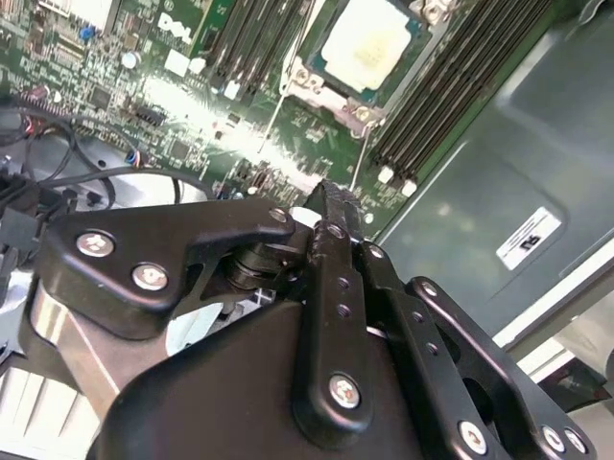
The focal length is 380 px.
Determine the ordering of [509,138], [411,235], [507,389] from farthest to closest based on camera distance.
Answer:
[411,235] → [509,138] → [507,389]

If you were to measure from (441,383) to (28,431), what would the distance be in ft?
1.913

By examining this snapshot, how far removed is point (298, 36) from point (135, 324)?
21.1 centimetres

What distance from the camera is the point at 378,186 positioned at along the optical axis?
282 mm

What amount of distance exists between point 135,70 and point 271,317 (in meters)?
0.222

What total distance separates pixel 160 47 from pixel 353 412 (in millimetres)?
242

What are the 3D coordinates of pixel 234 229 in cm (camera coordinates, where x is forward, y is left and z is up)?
(9.8, 1.8, 0.0)

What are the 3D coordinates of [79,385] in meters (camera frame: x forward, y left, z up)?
(0.071, 0.043, -0.030)

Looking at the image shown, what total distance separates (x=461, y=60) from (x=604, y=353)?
9.78 inches

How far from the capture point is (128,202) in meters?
0.304

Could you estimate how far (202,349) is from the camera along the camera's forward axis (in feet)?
0.216

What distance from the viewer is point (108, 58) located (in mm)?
235

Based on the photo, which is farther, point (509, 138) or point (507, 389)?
point (509, 138)

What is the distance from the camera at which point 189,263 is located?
8.6 centimetres

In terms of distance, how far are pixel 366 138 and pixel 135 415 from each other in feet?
0.779

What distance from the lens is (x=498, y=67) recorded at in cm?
23.8

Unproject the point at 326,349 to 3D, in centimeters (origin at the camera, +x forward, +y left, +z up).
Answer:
(6.9, -0.4, -2.2)

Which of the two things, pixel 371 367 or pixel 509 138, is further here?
pixel 509 138

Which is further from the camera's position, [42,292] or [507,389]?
[507,389]

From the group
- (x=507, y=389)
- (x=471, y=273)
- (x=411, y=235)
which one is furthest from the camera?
(x=411, y=235)

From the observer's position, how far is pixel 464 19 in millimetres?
225

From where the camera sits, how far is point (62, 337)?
2.68 inches

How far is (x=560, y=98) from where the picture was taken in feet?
0.654
